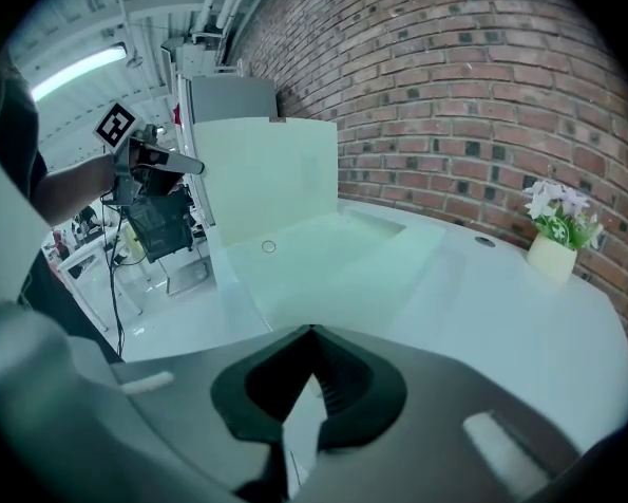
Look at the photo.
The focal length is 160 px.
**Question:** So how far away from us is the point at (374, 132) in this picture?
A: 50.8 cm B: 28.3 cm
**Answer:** A

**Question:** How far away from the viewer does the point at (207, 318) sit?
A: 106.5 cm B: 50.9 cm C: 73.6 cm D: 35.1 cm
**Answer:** A

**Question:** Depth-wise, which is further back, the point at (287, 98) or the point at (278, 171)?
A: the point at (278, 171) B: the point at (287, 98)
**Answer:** B

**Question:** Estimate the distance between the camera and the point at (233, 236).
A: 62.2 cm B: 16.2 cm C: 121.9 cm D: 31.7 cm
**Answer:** D

